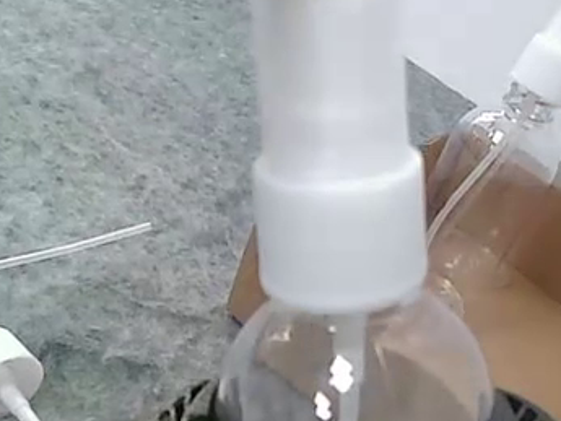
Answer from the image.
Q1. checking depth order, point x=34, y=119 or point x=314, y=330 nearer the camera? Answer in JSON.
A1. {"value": "point x=314, y=330"}

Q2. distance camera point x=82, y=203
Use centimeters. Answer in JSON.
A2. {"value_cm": 30}

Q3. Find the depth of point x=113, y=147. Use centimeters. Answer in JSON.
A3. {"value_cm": 34}

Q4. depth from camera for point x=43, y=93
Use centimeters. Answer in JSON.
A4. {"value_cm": 36}

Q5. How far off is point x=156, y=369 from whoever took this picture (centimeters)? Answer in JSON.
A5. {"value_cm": 25}

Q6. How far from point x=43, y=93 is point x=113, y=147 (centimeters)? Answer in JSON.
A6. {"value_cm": 5}

